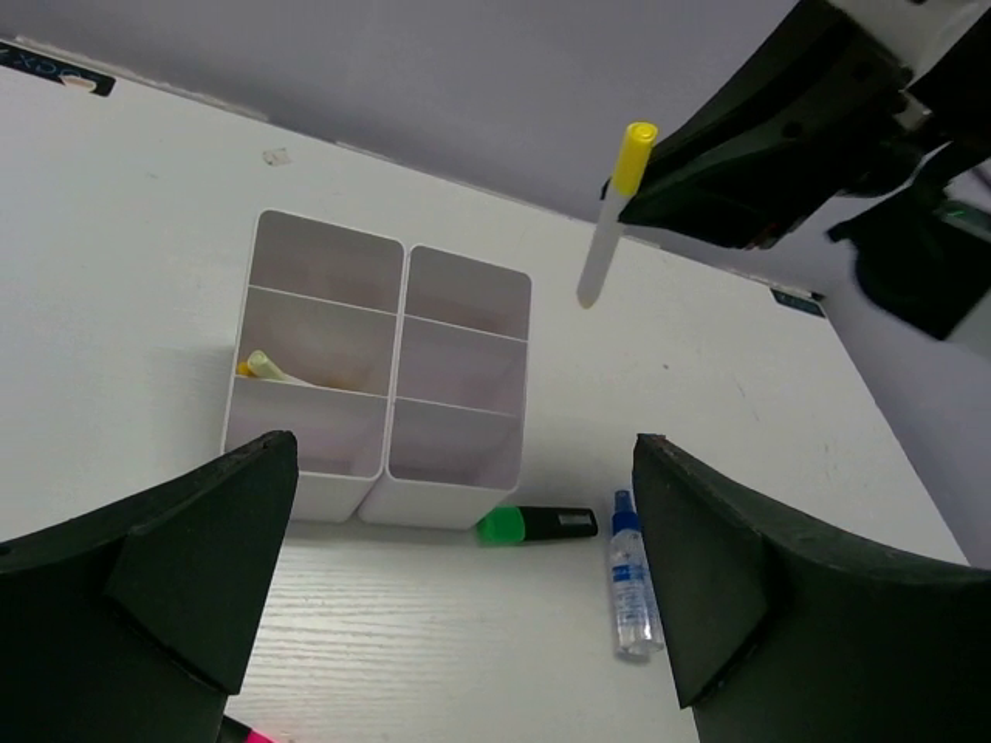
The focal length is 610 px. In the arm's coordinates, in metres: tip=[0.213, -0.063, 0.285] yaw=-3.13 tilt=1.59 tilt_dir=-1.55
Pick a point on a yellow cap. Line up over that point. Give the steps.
Yellow cap: at (632, 158)
Spot straight below the gripper: (260, 692)
Error right in the image ≈ 0.062 m
Error up in the image ≈ 0.146 m
Image right, in the arm's axes = (cos(yaw), sin(yaw)) = (cos(-3.13), sin(-3.13)) = (-1.000, -0.012)
Image up, in the arm's axes = (-sin(yaw), cos(yaw)) = (0.012, -1.000)
Move = error right × image right + error up × image up = 0.062 × (-1.000, -0.012) + 0.146 × (0.012, -1.000) = (-0.060, -0.147) m
Goal = tip + move = (0.213, -0.063) + (-0.060, -0.147) = (0.153, -0.210) m
Length of the move = √((-0.060)² + (-0.147)²) = 0.159 m
Lined up to begin with (within 0.02 m)? 0.159 ≥ 0.02, so no
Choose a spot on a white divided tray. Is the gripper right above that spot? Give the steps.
White divided tray: at (449, 493)
Spot straight below the gripper: (260, 692)
Error right in the image ≈ 0.083 m
Error up in the image ≈ 0.115 m
Image right, in the arm's axes = (cos(yaw), sin(yaw)) = (cos(-3.13), sin(-3.13)) = (-1.000, -0.012)
Image up, in the arm's axes = (-sin(yaw), cos(yaw)) = (0.012, -1.000)
Move = error right × image right + error up × image up = 0.083 × (-1.000, -0.012) + 0.115 × (0.012, -1.000) = (-0.082, -0.116) m
Goal = tip + move = (0.213, -0.063) + (-0.082, -0.116) = (0.131, -0.179) m
Length of the move = √((-0.082)² + (-0.116)²) = 0.142 m
Lined up (within 0.02 m)? 0.142 ≥ 0.02, so no
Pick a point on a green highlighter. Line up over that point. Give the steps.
Green highlighter: at (536, 525)
Spot straight below the gripper: (260, 692)
Error right in the image ≈ 0.174 m
Error up in the image ≈ 0.131 m
Image right, in the arm's axes = (cos(yaw), sin(yaw)) = (cos(-3.13), sin(-3.13)) = (-1.000, -0.012)
Image up, in the arm's axes = (-sin(yaw), cos(yaw)) = (0.012, -1.000)
Move = error right × image right + error up × image up = 0.174 × (-1.000, -0.012) + 0.131 × (0.012, -1.000) = (-0.172, -0.133) m
Goal = tip + move = (0.213, -0.063) + (-0.172, -0.133) = (0.041, -0.196) m
Length of the move = √((-0.172)² + (-0.133)²) = 0.217 m
Lined up to begin with (within 0.02 m)? 0.217 ≥ 0.02, so no
